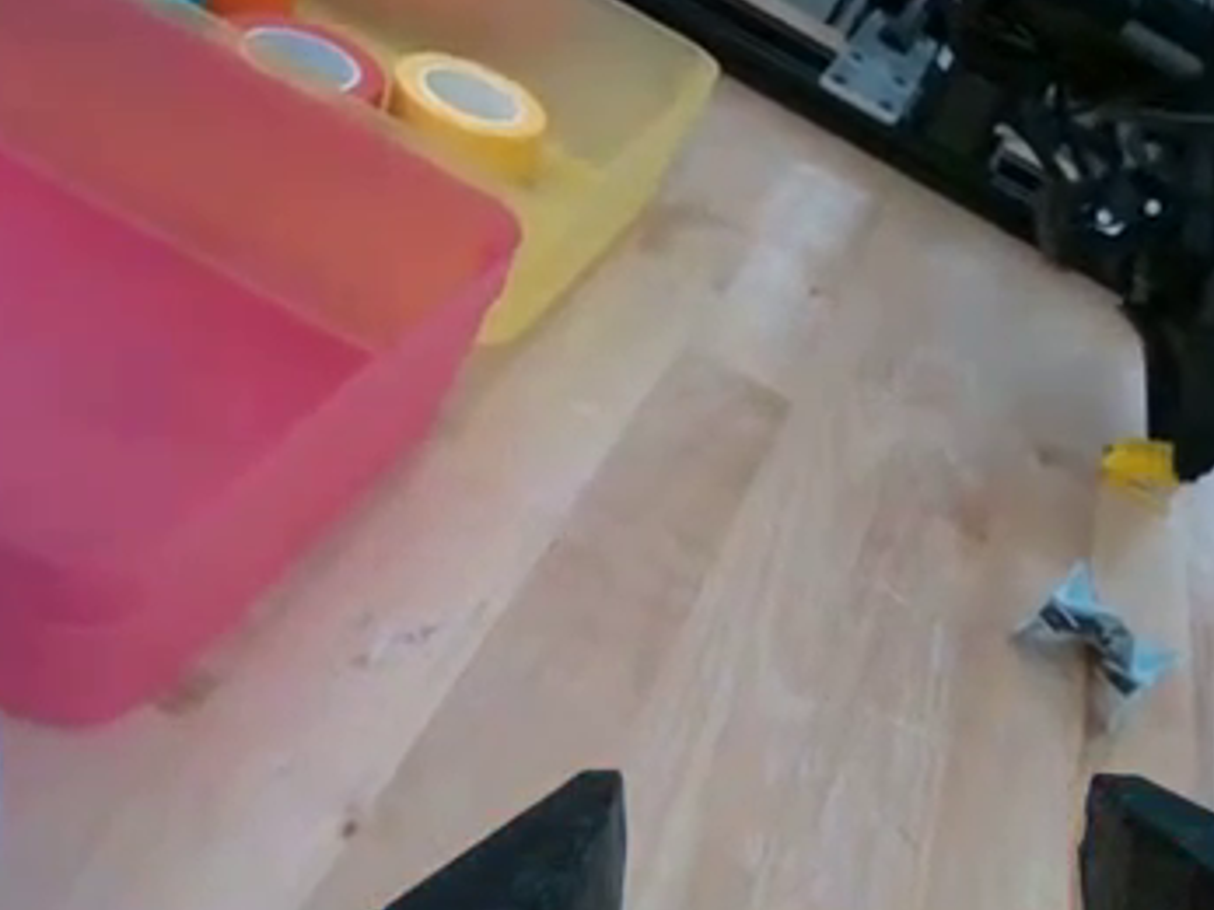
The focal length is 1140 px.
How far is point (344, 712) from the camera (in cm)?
27.9
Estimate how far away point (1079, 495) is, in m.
0.49
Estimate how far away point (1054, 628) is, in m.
0.40
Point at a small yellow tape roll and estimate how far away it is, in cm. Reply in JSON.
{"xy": [456, 96], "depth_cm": 46.0}
